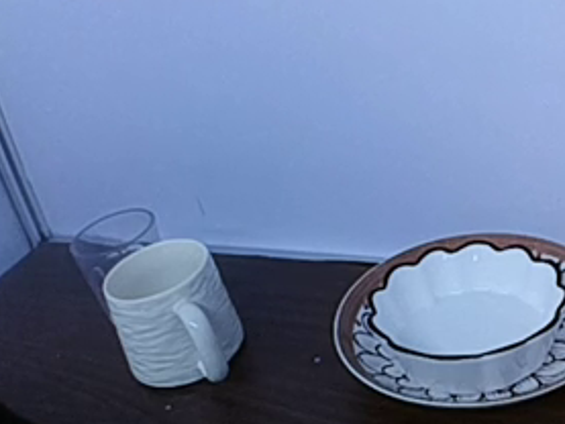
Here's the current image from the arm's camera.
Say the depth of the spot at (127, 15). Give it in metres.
Around 0.688 metres.

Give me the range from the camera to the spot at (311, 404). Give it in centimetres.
About 48.8 centimetres.

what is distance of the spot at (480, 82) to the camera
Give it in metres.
Close to 0.534 metres.

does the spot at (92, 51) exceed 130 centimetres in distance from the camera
No

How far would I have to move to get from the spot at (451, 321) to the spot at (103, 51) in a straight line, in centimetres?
Close to 47.3 centimetres.

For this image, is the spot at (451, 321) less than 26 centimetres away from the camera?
No

